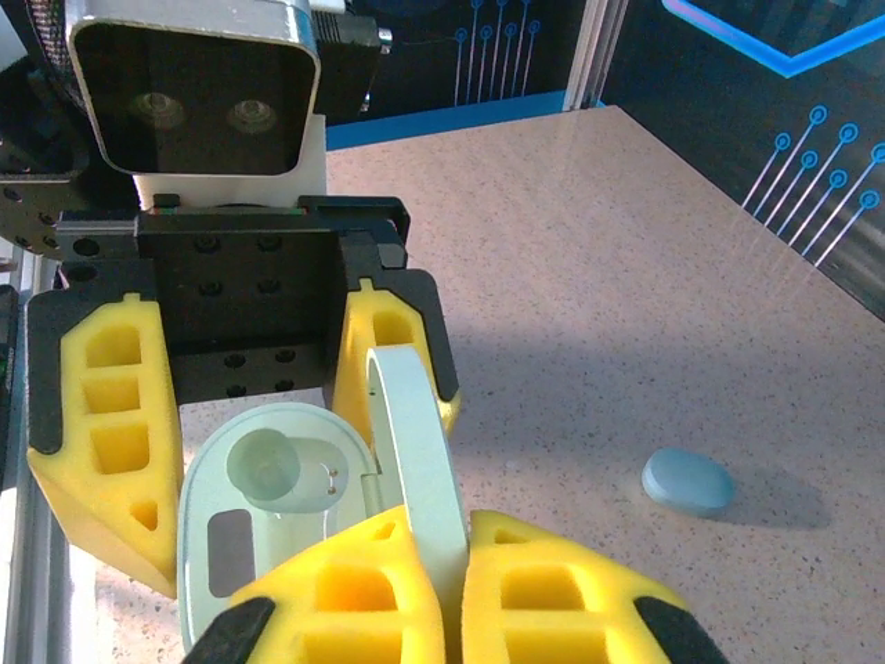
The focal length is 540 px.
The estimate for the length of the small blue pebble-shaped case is 0.061 meters.
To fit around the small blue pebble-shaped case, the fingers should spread 0.043 meters.
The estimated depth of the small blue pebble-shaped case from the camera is 0.374 meters.
